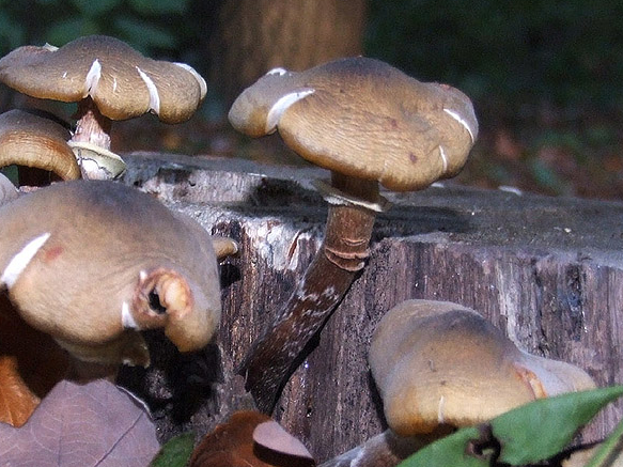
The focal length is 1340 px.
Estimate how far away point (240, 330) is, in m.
0.451
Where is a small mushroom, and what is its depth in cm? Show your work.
Position in the image: (358, 159)
Edge pixels: (263, 409), (387, 64)
Apparent size = √((387 − 263)² + (409 − 64)²) = 367 px
Actual size ≈ 10.2 cm
Depth = focal length × actual size / apparent size = 1340 × 10.2 / 367 = 37.2 cm
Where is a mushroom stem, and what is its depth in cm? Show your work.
Position in the image: (315, 293)
Edge pixels: (257, 404), (374, 182)
Apparent size = √((374 − 257)² + (404 − 182)²) = 251 px
Actual size ≈ 7.9 cm
Depth = focal length × actual size / apparent size = 1340 × 7.9 / 251 = 42.2 cm
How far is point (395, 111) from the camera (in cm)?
36.8
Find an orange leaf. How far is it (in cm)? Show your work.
Position in the image: (240, 462)
Edge pixels: (187, 466), (312, 461)
Apparent size = √((312 − 187)² + (466 − 461)²) = 125 px
Actual size ≈ 3.5 cm
Depth = focal length × actual size / apparent size = 1340 × 3.5 / 125 = 37.5 cm
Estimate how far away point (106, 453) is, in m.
0.357
